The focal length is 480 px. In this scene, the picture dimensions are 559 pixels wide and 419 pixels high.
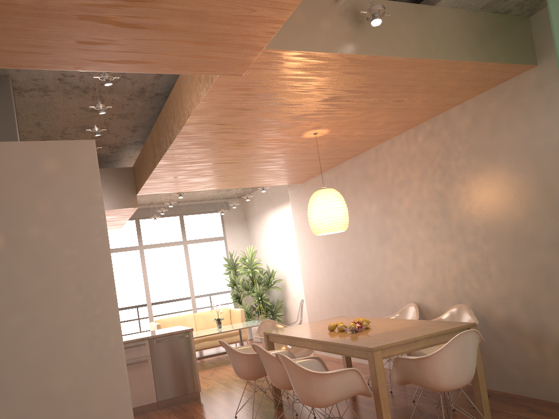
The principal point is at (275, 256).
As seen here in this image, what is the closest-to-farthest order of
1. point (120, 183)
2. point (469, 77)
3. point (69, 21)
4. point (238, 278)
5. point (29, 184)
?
point (69, 21)
point (29, 184)
point (469, 77)
point (120, 183)
point (238, 278)

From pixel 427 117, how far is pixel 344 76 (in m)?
1.80

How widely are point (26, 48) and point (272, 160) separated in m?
3.84

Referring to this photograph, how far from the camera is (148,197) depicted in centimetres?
1022

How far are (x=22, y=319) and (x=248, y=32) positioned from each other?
5.74 feet

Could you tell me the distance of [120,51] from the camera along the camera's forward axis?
91.3 inches

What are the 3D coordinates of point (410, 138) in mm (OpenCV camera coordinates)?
(1491, -1305, 5327)

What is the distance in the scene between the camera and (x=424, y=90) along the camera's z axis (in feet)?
13.4

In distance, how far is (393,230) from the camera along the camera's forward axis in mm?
5786

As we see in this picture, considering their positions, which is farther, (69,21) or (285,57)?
(285,57)

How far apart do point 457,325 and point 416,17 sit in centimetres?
235

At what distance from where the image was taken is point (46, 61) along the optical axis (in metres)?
2.31

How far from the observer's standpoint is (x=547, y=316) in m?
4.08

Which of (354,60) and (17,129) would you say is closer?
(354,60)

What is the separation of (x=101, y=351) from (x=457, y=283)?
12.3 feet

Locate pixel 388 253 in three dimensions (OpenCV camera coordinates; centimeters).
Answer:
(139, -3, 593)

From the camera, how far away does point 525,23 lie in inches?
152

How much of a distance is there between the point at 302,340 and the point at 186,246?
289 inches

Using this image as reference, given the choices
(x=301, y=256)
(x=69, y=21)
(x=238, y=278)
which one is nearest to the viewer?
(x=69, y=21)

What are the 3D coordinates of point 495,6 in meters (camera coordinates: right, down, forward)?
(1.66, -1.88, 3.63)

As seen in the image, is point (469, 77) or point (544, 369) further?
point (544, 369)

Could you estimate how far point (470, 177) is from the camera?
465cm

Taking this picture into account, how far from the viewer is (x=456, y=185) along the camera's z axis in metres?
4.82
